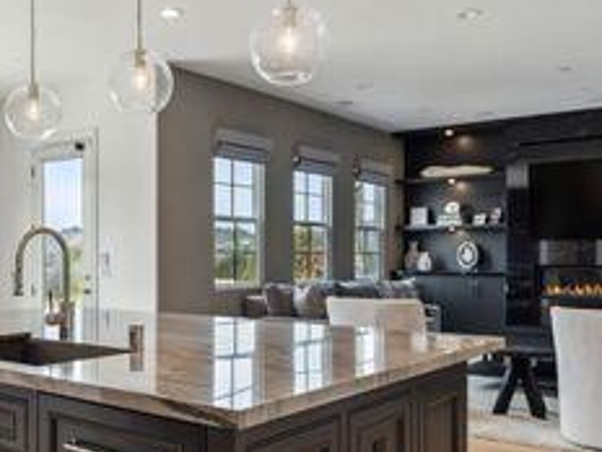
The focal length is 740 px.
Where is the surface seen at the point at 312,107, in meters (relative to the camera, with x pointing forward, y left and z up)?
(8.49, -0.07, 1.30)

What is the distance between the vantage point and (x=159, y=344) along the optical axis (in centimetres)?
238

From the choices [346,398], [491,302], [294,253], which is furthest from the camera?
[491,302]

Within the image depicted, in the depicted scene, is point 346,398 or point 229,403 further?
point 346,398

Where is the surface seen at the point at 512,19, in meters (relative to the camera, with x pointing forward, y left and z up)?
(5.70, -1.42, 1.44)

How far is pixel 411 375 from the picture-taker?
2073 millimetres

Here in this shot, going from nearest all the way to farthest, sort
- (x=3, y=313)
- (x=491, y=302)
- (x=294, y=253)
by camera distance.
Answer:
(x=3, y=313), (x=294, y=253), (x=491, y=302)

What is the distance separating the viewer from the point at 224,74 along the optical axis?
22.4 ft

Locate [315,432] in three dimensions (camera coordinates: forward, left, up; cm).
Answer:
(179, -3, -49)

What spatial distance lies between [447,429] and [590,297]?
7238mm

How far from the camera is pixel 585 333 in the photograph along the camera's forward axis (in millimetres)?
4615

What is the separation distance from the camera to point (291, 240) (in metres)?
8.03

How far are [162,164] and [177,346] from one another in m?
4.13

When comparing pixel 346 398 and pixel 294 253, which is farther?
pixel 294 253

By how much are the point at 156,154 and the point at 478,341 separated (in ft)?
13.9

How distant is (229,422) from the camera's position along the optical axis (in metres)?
1.42

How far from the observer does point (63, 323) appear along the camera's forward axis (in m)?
2.77

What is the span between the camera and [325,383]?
1.72 metres

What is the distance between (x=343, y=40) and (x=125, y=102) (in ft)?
9.89

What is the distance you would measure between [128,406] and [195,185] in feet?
16.9

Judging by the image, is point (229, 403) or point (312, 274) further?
point (312, 274)

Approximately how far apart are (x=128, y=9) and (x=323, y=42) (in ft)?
8.03

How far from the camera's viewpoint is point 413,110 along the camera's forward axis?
9.01 metres
